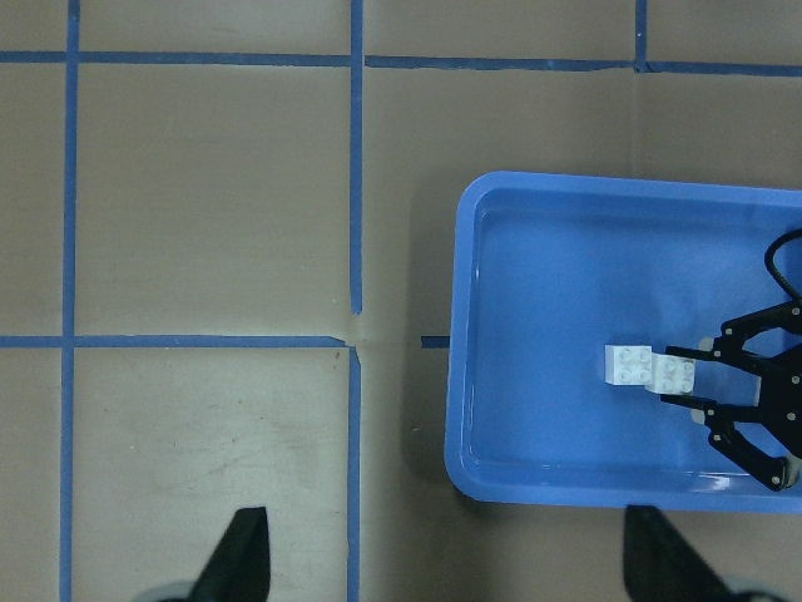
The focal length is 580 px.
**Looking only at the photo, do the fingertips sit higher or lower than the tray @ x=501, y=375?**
Lower.

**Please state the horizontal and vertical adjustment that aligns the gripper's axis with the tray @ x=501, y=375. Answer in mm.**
Right 68 mm, then down 42 mm.

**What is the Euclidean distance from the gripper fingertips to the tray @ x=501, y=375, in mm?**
About 344 mm.

